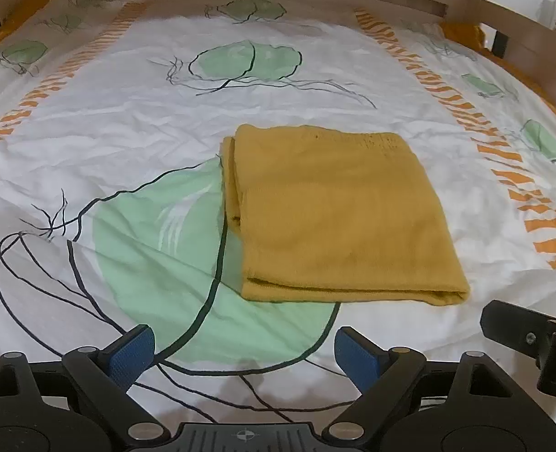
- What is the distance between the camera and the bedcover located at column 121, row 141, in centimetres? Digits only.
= 40.0
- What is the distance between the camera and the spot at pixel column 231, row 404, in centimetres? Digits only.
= 18.1
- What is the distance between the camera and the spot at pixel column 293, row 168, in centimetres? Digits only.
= 32.9
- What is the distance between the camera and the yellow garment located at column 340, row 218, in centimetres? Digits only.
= 28.2
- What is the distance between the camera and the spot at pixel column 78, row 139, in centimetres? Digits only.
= 40.2
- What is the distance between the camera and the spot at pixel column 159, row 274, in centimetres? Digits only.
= 23.6
